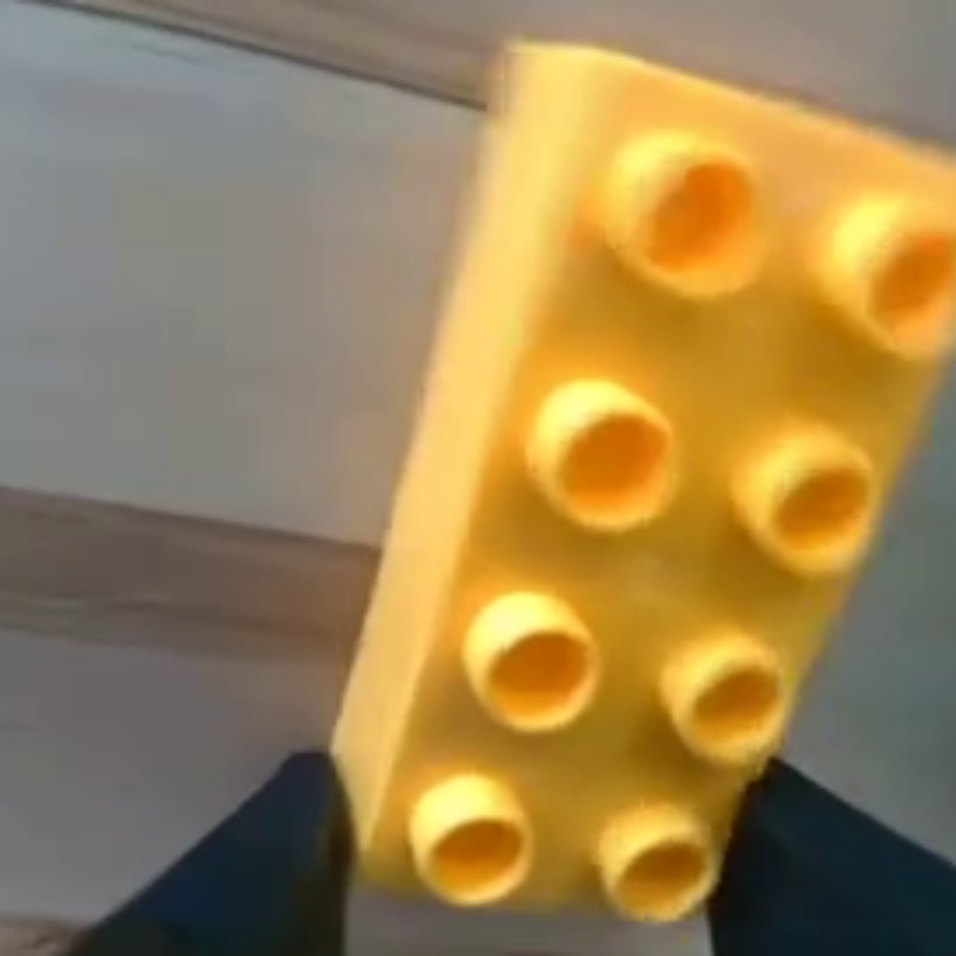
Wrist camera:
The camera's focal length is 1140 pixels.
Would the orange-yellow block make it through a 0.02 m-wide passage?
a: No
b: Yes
a
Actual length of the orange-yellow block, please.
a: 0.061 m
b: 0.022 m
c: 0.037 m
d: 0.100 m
a
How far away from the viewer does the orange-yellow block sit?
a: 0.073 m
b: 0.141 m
a
